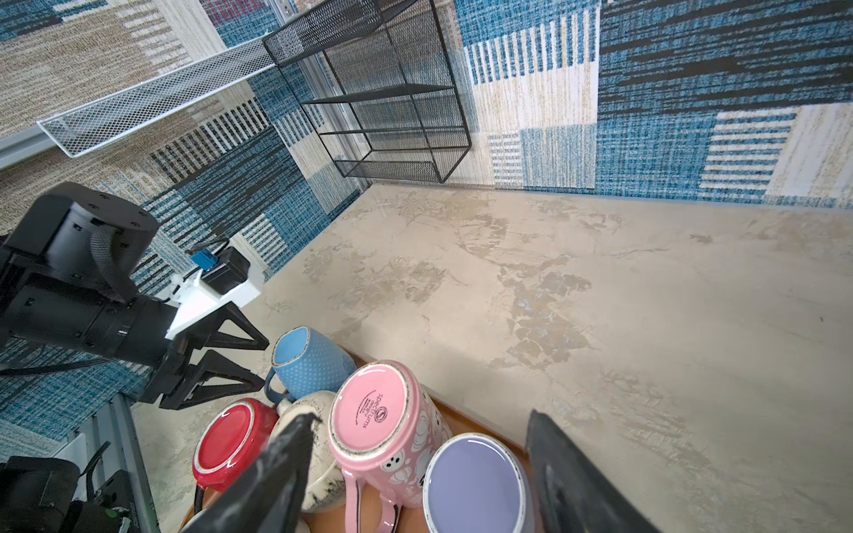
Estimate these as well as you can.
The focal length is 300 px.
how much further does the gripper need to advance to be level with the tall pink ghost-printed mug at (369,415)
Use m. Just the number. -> 0.108
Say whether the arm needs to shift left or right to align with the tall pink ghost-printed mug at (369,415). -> left
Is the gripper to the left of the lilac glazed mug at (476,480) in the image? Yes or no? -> Yes
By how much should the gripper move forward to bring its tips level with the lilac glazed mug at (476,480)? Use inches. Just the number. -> 2.6
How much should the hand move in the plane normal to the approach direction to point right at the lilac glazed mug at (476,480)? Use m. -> 0.041 right / 0.141 down
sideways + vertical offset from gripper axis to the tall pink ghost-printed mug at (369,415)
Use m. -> 0.041 left / 0.131 down
